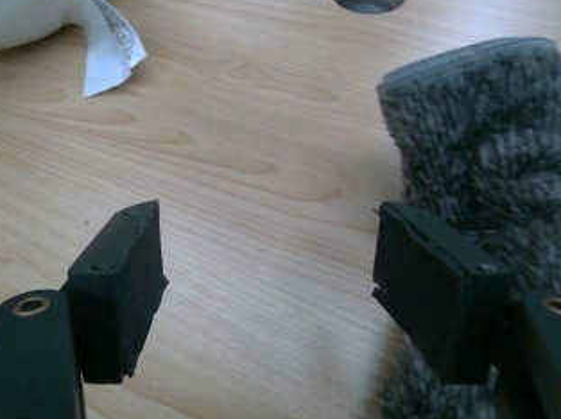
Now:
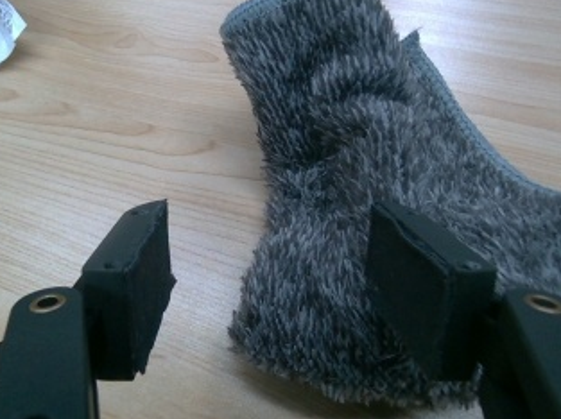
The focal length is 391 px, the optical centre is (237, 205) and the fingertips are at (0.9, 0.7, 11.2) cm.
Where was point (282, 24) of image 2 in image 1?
[460, 90]
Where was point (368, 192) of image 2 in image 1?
[555, 284]
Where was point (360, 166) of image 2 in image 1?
[541, 253]
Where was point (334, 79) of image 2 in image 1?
[514, 154]
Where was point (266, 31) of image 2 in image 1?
[440, 96]
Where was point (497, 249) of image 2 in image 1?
out of view
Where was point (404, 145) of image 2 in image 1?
out of view
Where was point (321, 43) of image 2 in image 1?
[501, 114]
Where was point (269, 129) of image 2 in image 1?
[423, 194]
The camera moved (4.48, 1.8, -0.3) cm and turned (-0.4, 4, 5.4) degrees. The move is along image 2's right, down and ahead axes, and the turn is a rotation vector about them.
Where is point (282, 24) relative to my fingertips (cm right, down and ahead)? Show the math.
Match in image 1: (460, 90)
Lens distortion: small
Without the rotation = (460, 90) rotated by (0.4, -4, -5.4) degrees = (414, 73)
Disparity in x = 414 − 282 = 132 px
Pixels from centre = 414 − 237 = 177 px
Depth = (focal length × move right − pixels from centre × move ahead) / disparity = (391 × 4.48 − 177 × (-0.3)) / 132 = (1751.68 − (-53.1)) / 132 = 1804.78 / 132 = 13.7 cm
Right of the camera = (x − centre x) × depth / focal length = (282 − 237) × 13.7 / 391 = 1.6 cm
Down from the camera = (y − centre y) × depth / focal length = (24 − 205) × 13.7 / 391 = -6.3 cm
From the fingertips = (right, down, depth) − fingertips = (1.6, -6.3, 13.7) − (0.9, 0.7, 11.2) = (0.7, -7.0, 2.5) cm
Would the fingertips close on that exact spot? no
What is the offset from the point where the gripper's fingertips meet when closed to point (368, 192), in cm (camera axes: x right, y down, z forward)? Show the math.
Match in image 1: (555, 284)
Lens distortion: small
Without the rotation = (555, 284) rotated by (0.4, -4, -5.4) degrees = (517, 250)
Disparity in x = 517 − 368 = 149 px
Pixels from centre = 517 − 237 = 280 px
Depth = (focal length × move right − pixels from centre × move ahead) / disparity = (391 × 4.48 − 280 × (-0.3)) / 149 = (1751.68 − (-84)) / 149 = 1835.68 / 149 = 12.3 cm
Right of the camera = (x − centre x) × depth / focal length = (368 − 237) × 12.3 / 391 = 4.1 cm
Down from the camera = (y − centre y) × depth / focal length = (192 − 205) × 12.3 / 391 = -0.4 cm
From the fingertips = (right, down, depth) − fingertips = (4.1, -0.4, 12.3) − (0.9, 0.7, 11.2) = (3.2, -1.1, 1.1) cm
Would the fingertips close on that exact spot? maybe
